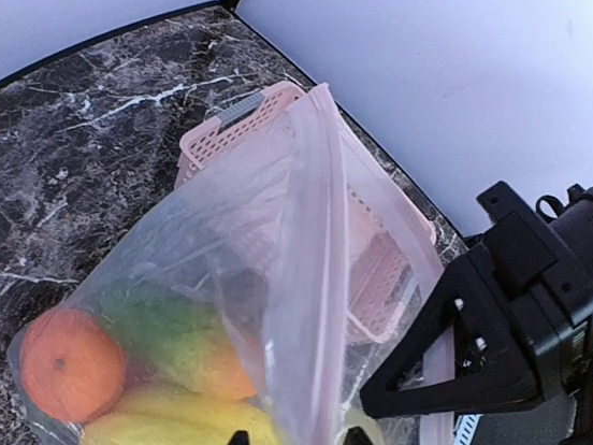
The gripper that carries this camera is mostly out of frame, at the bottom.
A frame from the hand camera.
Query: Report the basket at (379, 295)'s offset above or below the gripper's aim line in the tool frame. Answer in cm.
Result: down: 14.0 cm
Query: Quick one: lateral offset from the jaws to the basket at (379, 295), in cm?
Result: right: 10.3 cm
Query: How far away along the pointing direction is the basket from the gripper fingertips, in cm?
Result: 31.2 cm
